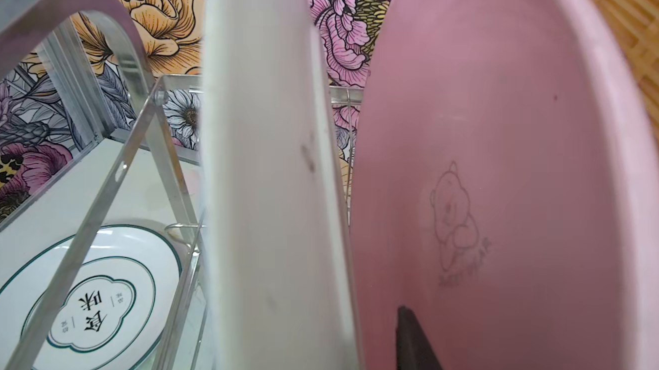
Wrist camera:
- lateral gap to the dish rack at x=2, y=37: 117 mm left
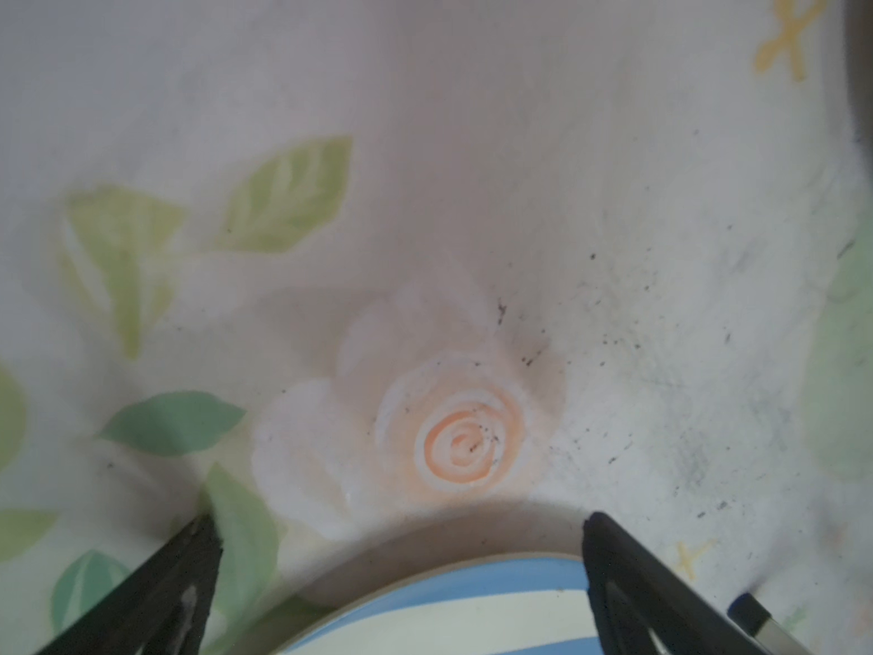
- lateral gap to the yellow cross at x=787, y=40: 102 mm right
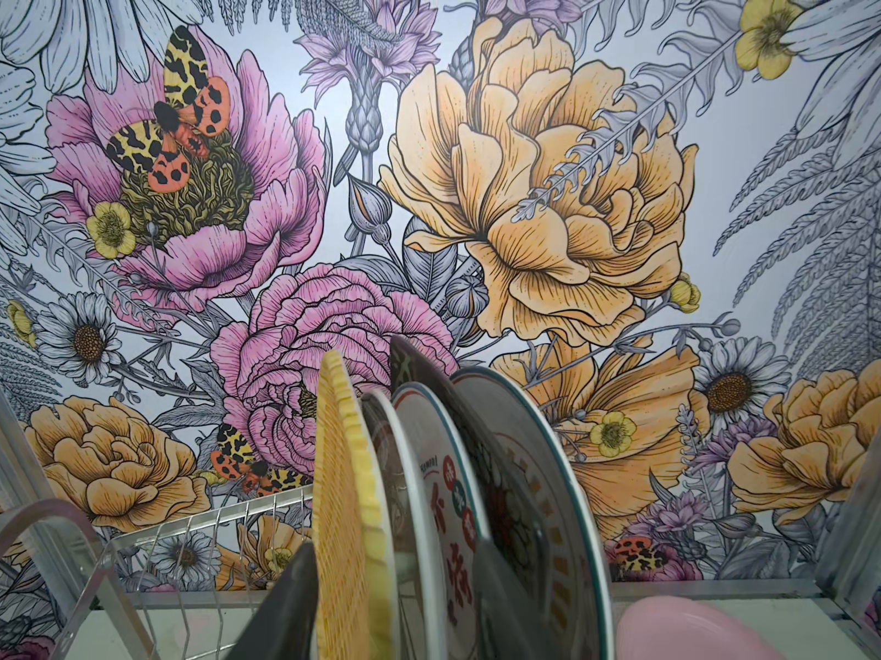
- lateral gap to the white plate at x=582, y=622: 75 mm right
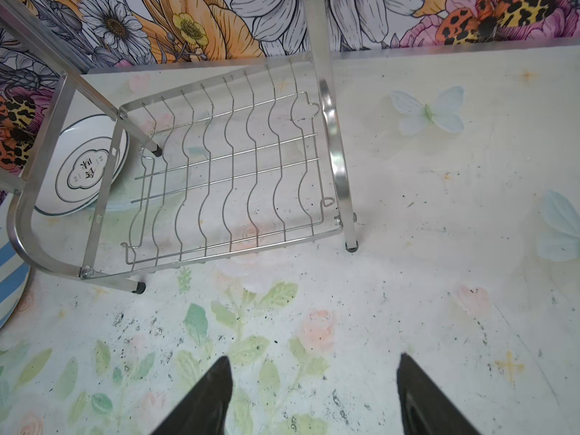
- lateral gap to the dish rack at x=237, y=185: 115 mm left
